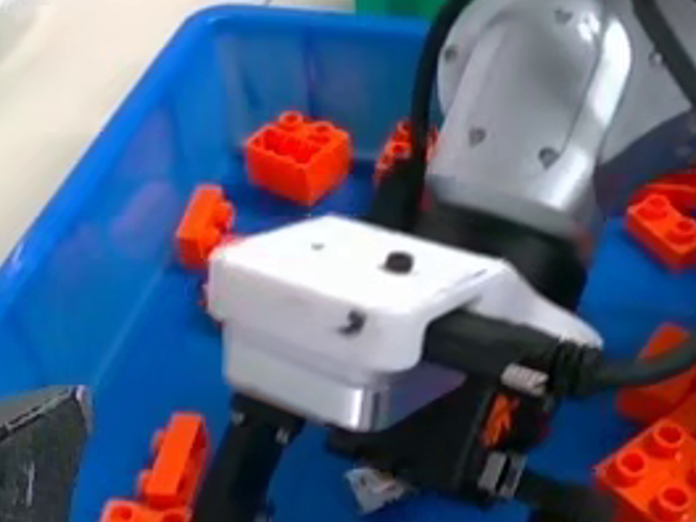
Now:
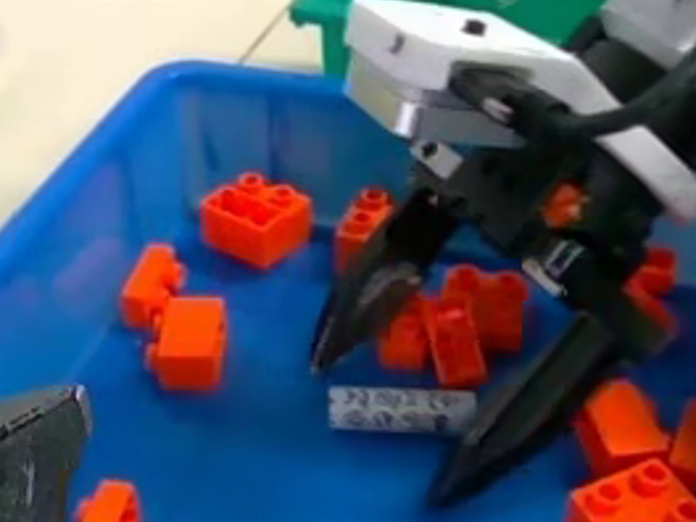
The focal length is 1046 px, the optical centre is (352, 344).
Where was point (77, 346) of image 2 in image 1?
[137, 288]
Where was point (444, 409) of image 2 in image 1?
hidden
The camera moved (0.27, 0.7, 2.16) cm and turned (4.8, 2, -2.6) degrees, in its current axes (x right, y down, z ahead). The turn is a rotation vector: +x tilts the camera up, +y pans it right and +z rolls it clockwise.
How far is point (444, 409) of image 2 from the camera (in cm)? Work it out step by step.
Match in image 1: hidden, so can't triangulate
Depth ≈ 31.3 cm
